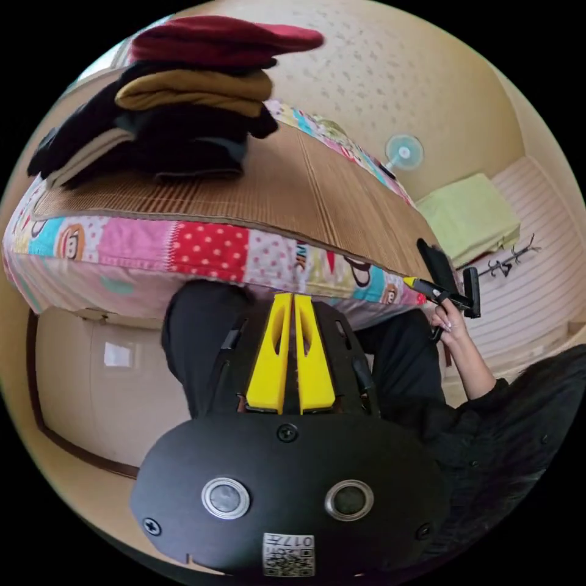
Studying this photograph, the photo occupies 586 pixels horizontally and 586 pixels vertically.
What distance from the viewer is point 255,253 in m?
0.259

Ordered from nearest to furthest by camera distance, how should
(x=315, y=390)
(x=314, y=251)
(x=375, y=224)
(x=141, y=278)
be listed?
1. (x=315, y=390)
2. (x=141, y=278)
3. (x=314, y=251)
4. (x=375, y=224)

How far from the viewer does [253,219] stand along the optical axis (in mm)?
263

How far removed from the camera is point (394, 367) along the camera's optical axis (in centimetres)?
42.1

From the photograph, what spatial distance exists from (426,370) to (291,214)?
52.2cm

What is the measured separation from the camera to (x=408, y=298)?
47.6 cm

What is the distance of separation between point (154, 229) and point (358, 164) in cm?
114.2

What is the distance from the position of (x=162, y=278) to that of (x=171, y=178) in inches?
7.87

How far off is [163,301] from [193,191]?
0.719 ft

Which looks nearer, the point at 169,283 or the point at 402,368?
the point at 169,283

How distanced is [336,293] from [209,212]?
28.2 centimetres

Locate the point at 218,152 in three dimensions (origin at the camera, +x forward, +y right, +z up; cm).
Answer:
(22.8, -14.3, 26.7)

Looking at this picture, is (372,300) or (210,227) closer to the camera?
(210,227)

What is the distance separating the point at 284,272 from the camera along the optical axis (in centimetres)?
28.5

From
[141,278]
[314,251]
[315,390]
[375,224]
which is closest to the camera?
[315,390]

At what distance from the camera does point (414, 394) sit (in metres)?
0.348

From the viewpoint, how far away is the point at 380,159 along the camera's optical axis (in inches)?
47.00

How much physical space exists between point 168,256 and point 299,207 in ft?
0.876

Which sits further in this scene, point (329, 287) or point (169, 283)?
point (329, 287)

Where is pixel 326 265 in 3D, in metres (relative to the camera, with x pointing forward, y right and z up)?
(0.321, 0.057, 0.063)

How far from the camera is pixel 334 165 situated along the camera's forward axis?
598mm

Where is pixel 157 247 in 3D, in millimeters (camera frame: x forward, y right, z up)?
(196, -202, 74)

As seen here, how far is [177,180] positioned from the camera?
0.236 m
